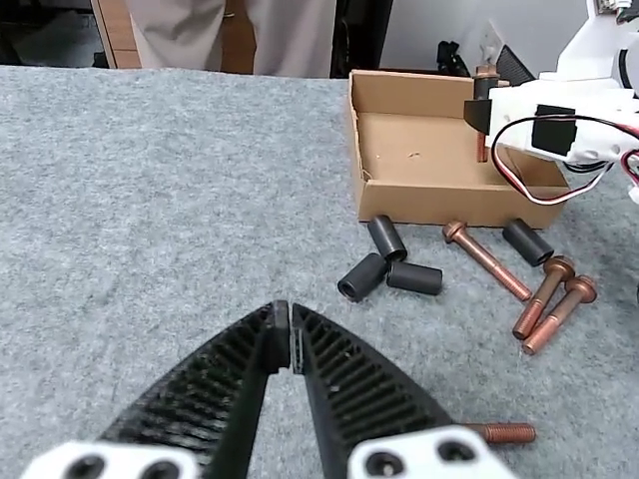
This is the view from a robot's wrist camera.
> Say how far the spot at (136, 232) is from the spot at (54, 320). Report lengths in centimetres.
About 8.0 centimetres.
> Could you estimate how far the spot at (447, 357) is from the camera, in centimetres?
Around 27.0 centimetres.
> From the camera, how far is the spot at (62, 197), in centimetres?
It's roughly 35.3 centimetres from the lens.
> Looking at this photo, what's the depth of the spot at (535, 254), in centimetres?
Maybe 30.9 centimetres.
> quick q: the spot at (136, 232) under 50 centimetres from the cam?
Yes
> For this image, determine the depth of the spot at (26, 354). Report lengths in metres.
About 0.271 metres.
